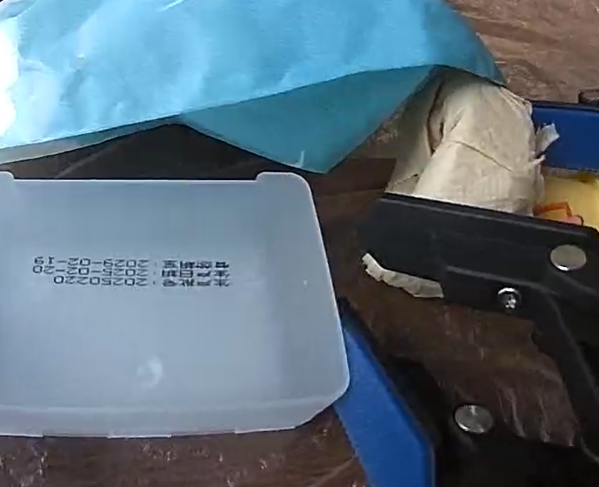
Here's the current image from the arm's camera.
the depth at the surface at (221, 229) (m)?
Estimated at 0.111 m.
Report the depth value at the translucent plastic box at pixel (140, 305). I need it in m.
The camera is 0.099 m from the translucent plastic box at pixel (140, 305).
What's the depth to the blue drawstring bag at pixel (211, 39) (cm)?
The blue drawstring bag at pixel (211, 39) sits about 10.3 cm away.
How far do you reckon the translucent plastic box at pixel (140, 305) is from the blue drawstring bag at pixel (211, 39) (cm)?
Straight line: 5.4 cm.
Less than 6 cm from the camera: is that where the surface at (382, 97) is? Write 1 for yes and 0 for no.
0
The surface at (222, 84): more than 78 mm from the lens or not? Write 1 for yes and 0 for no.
1
